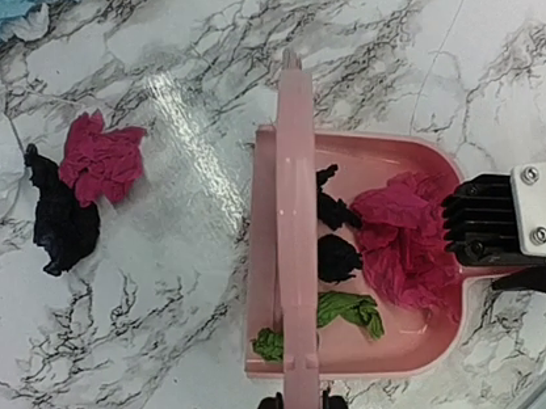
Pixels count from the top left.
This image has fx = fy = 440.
(1) What's the z-distance of the point at column 328, row 262 from the camera? Reply in plain English.
Solution: It's roughly 24.6 centimetres from the lens.
(2) What's the depth of the point at column 113, row 173 in this frame? Reply in plain English.
Solution: Approximately 23.3 centimetres.
(3) So how far away from us is the point at column 440, row 156 in this picture? Reply in plain English.
Solution: I'd say 24.9 centimetres.
